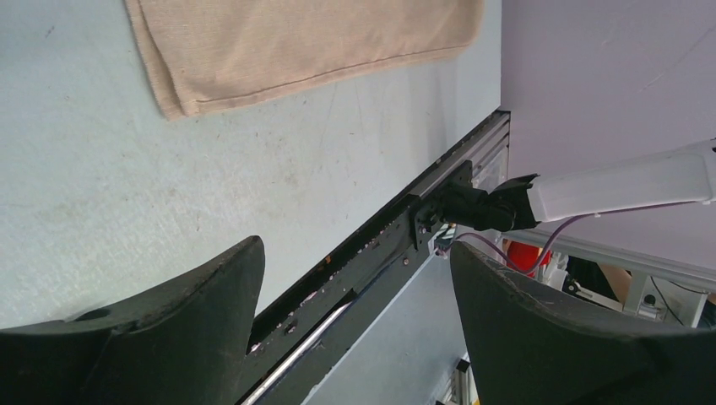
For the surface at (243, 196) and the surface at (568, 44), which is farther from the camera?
the surface at (568, 44)
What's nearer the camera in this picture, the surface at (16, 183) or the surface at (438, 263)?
the surface at (16, 183)
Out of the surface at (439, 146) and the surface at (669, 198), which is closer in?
the surface at (669, 198)
